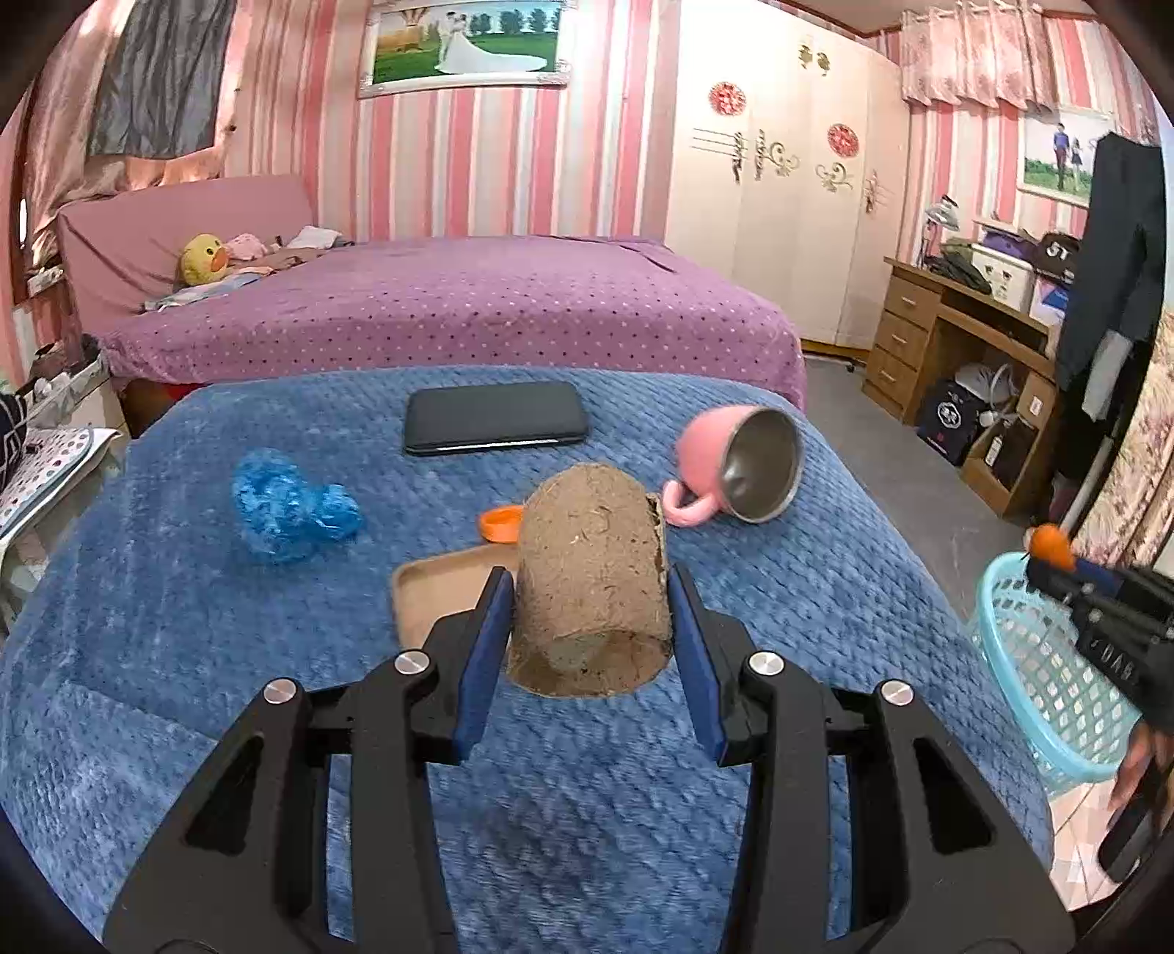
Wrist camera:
If the arm adds an item to the left end of the row formed by the blue wrapper and the black phone, which one does it go next to, the black phone or the blue wrapper?
1: the black phone 2: the blue wrapper
Answer: 2
If a strip of tape covers one side edge of the picture far enough to hide the blue wrapper but not the black phone, which edge is it on: right or left?
1: right 2: left
Answer: 2
A robot ignoring depth compares the image sizes of the black phone and the blue wrapper. Would it underestimate or overestimate the true size of the black phone relative to the blue wrapper?
1: underestimate 2: overestimate
Answer: 1
If the gripper traveled in a straight line from the camera to each object, which trip would be longer, the blue wrapper or the black phone?
1: the black phone 2: the blue wrapper
Answer: 1
